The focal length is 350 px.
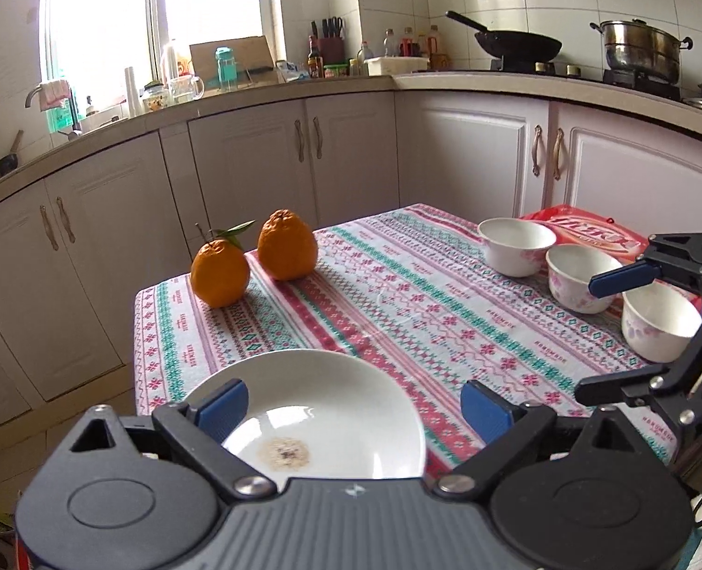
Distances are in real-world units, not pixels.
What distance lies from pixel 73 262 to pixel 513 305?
42.49 inches

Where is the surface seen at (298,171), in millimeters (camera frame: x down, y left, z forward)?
(-377, 174, 1098)

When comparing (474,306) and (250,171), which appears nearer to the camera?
(474,306)

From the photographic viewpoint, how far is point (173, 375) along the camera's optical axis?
0.312 meters

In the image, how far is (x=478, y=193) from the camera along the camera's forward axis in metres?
1.034

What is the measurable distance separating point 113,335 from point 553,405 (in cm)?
116.4

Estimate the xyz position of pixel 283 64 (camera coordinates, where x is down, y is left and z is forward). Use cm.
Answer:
(-97.4, 29.5, 128.7)

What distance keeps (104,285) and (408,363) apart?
0.972 metres

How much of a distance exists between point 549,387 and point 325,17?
5.761 feet

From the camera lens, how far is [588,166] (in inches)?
27.13

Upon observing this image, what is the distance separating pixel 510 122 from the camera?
2.698 feet

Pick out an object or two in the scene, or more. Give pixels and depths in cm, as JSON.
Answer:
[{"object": "red package", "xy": [592, 238], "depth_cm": 54.2}]

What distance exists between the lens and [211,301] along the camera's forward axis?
400mm

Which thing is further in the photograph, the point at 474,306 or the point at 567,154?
the point at 567,154

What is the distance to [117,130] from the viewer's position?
2.302 ft

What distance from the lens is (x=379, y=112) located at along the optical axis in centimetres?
116.1

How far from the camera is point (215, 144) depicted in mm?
906

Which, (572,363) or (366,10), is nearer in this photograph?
(572,363)
